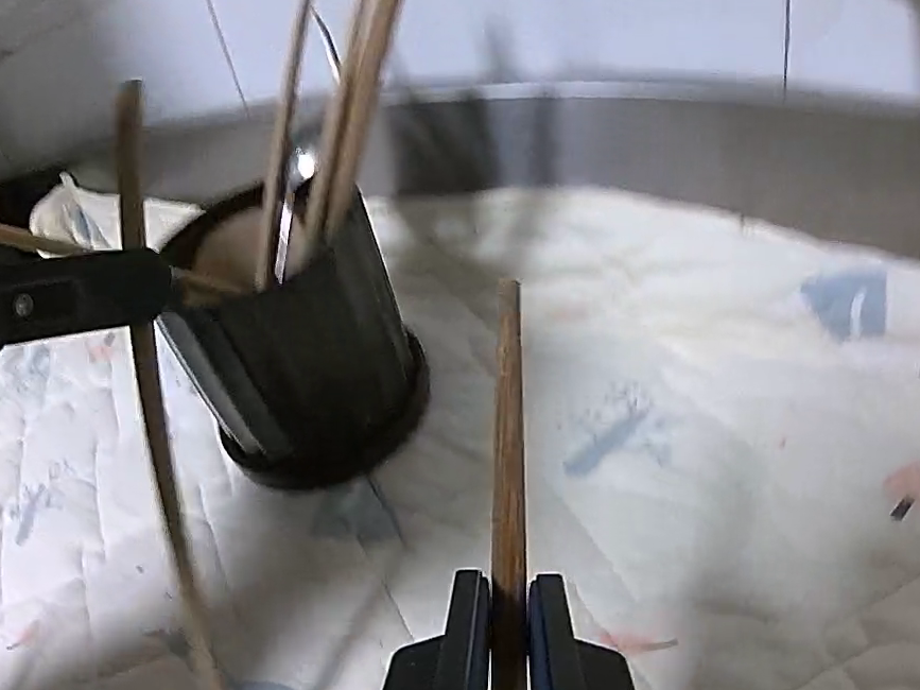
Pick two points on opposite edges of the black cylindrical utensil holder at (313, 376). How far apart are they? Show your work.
Actual size ≈ 9.5 cm
Opposite edges: (212, 410), (399, 315)
Size in the image = sqrt((399 - 212)^2 + (410 - 315)^2) = 210 px
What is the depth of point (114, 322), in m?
0.13
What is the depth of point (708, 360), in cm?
31.0
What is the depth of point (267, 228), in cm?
28.7
